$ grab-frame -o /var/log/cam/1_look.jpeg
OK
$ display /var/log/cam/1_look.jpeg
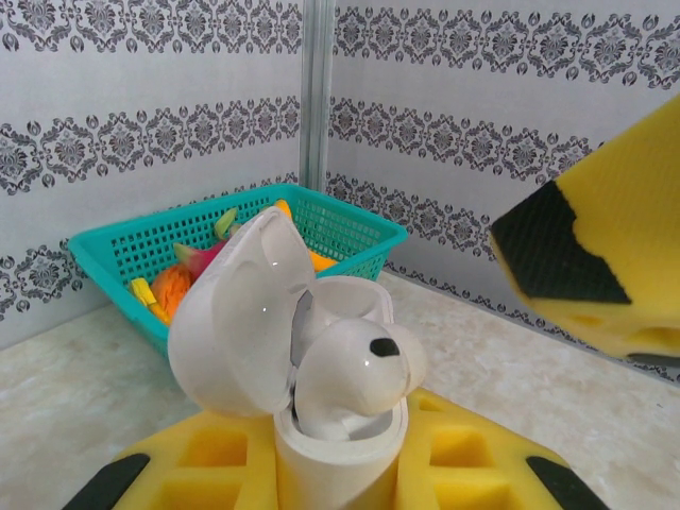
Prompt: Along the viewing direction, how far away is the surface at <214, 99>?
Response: about 584 millimetres

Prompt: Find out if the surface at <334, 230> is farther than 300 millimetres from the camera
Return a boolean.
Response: true

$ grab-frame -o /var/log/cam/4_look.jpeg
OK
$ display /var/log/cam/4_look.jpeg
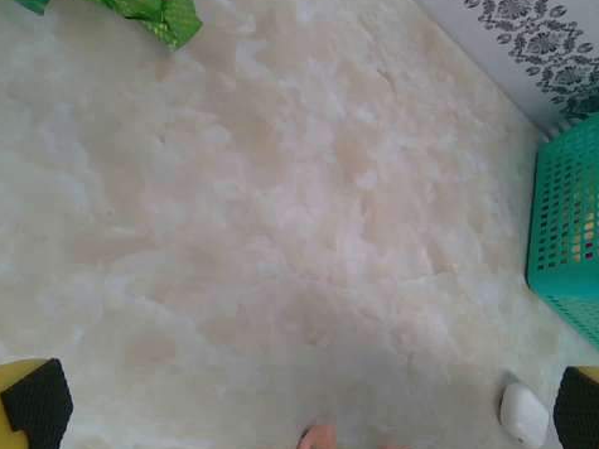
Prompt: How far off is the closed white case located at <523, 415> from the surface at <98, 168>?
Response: about 405 millimetres

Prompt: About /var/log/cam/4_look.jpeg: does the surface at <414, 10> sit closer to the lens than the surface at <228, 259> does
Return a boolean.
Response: false

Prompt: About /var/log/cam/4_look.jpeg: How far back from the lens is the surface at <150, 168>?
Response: about 278 millimetres

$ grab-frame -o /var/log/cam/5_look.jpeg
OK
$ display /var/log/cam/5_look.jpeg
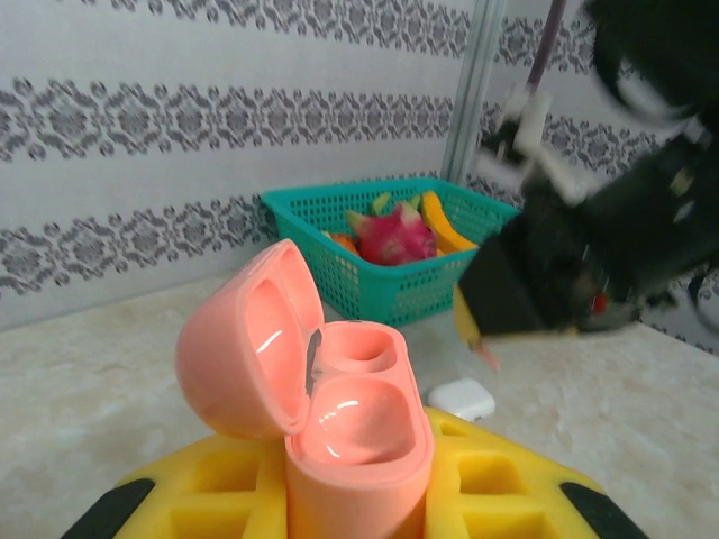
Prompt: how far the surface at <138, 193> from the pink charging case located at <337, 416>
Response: about 486 millimetres

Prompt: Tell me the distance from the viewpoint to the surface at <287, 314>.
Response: about 83 millimetres

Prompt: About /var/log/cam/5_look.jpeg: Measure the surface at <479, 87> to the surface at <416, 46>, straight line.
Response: about 160 millimetres

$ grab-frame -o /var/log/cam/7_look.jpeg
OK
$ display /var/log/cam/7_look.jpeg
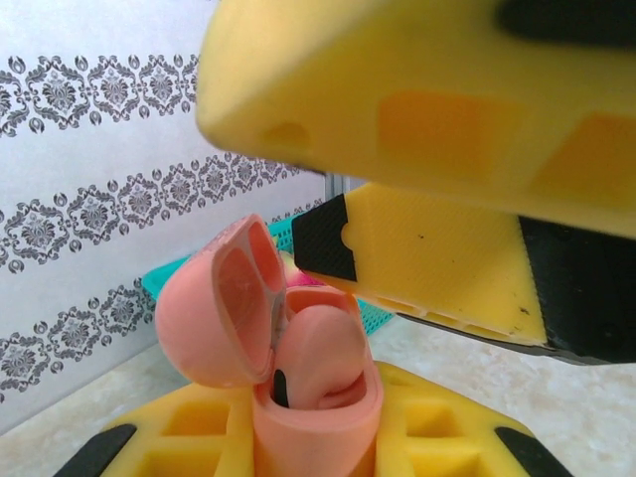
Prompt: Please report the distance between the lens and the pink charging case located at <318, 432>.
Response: about 54 millimetres

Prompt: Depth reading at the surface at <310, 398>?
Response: about 61 millimetres

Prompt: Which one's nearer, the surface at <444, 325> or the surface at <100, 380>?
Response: the surface at <444, 325>

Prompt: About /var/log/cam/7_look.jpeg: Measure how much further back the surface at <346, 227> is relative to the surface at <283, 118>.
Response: about 61 millimetres

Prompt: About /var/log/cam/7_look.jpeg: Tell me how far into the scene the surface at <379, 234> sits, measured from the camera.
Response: about 96 millimetres

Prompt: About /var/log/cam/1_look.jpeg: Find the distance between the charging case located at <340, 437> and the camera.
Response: about 62 millimetres

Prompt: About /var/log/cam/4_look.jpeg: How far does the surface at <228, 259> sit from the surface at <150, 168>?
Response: about 70 millimetres

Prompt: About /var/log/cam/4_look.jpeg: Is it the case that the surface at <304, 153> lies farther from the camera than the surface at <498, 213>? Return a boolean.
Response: false

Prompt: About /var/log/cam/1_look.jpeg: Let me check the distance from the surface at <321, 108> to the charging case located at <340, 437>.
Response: about 721 millimetres

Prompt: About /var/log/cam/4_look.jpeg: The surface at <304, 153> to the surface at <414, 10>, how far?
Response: about 233 millimetres

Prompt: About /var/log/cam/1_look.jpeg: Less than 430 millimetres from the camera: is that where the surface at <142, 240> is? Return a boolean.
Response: false

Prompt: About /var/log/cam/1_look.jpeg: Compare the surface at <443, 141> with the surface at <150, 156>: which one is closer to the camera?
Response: the surface at <150, 156>

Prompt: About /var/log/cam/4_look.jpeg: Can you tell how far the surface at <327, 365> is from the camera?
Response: about 333 millimetres

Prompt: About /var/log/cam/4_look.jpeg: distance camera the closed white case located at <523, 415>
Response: about 439 millimetres

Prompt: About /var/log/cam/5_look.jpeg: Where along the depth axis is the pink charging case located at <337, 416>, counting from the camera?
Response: about 71 millimetres

